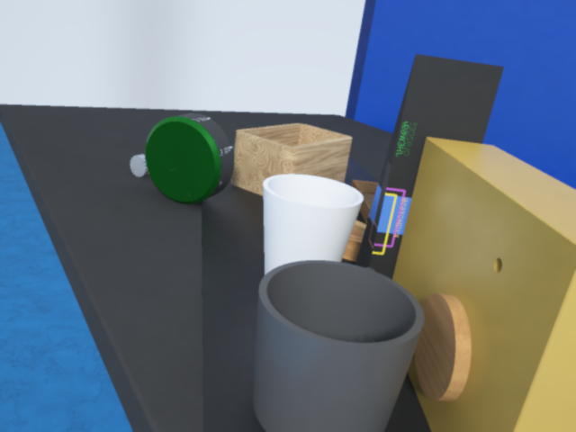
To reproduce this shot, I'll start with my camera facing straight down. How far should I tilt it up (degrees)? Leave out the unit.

69

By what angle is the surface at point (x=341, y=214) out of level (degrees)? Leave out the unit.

82

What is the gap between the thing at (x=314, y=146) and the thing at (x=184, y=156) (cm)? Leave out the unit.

5.2

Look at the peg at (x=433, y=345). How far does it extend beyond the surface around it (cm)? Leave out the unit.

0.7

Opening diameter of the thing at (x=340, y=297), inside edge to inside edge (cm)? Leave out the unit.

6.9

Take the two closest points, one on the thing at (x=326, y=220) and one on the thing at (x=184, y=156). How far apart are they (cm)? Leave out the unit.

11.5

